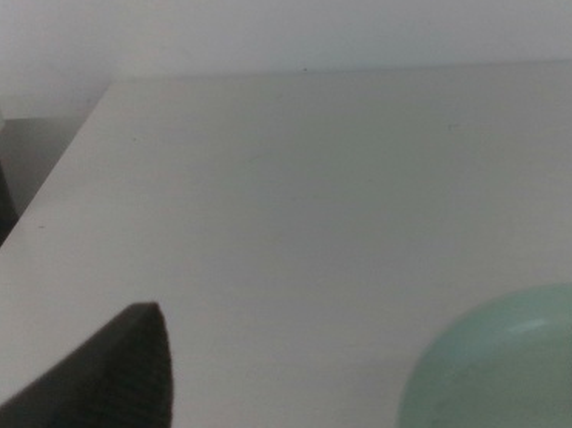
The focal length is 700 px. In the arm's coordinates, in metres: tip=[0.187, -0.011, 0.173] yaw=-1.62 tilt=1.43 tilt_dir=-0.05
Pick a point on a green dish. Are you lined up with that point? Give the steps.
Green dish: pixel (487, 390)
Where the gripper would land if lowered vertically: below the image
Gap right in the image ≈ 0.056 m
Gap up in the image ≈ 0.132 m
Image right, in the arm's axes = (cos(yaw), sin(yaw)) = (cos(-1.62), sin(-1.62)) = (-0.049, -0.999)
Image up, in the arm's axes = (-sin(yaw), cos(yaw)) = (0.999, -0.049)
Move = gap right × image right + gap up × image up = 0.056 × (-0.049, -0.999) + 0.132 × (0.999, -0.049) = (0.129, -0.062) m
New position = tip + move = (0.187, -0.011) + (0.129, -0.062) = (0.316, -0.073) m
Distance to move = √(0.129² + (-0.062)²) = 0.143 m
Lined up (within 0.02 m)? 0.143 ≥ 0.02, so no
